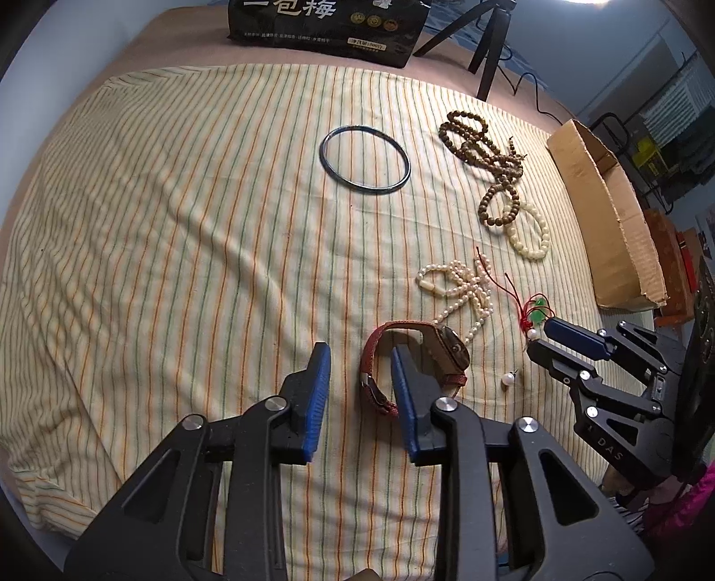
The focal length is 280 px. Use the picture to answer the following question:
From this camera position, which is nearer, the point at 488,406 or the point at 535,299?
the point at 488,406

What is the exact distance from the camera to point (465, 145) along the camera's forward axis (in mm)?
224

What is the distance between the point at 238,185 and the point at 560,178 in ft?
1.233

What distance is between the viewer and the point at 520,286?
0.193 meters

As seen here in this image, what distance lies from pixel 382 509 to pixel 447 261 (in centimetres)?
16.6

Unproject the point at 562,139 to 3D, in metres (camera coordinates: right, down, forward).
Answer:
(0.279, -0.195, 0.261)

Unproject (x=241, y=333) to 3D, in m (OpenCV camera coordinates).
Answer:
(-0.062, 0.027, 0.135)

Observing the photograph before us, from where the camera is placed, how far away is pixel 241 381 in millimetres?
128

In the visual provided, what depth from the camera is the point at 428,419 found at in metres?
0.071

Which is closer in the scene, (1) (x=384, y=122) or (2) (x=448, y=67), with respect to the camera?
(1) (x=384, y=122)

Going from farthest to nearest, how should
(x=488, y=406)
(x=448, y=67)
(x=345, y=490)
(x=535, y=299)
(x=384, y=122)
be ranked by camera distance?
1. (x=448, y=67)
2. (x=384, y=122)
3. (x=535, y=299)
4. (x=488, y=406)
5. (x=345, y=490)

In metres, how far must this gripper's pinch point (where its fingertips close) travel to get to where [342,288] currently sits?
0.042

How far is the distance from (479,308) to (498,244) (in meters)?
0.063

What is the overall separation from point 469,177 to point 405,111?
0.091 metres

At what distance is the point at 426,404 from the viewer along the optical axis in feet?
0.255

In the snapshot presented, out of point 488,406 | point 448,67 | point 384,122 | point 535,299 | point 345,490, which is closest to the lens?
point 345,490

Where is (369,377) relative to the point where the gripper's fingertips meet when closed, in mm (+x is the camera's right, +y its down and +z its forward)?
(6, 13, 2)

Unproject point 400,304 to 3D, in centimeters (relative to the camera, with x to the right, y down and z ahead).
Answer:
(2.5, 1.3, 16.3)

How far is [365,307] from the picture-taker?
0.157 meters

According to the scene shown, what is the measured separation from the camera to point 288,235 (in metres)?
0.157

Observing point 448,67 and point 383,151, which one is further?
point 448,67

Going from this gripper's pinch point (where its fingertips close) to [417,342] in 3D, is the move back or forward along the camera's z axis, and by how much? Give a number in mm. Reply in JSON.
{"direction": "forward", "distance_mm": 28}

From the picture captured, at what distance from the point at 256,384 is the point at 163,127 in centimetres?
20.9

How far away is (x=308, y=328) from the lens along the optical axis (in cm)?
14.5

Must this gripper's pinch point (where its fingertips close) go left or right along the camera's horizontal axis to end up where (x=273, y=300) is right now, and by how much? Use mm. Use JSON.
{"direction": "left", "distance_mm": 46}

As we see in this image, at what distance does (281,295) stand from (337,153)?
11.3 centimetres

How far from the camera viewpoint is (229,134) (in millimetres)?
168
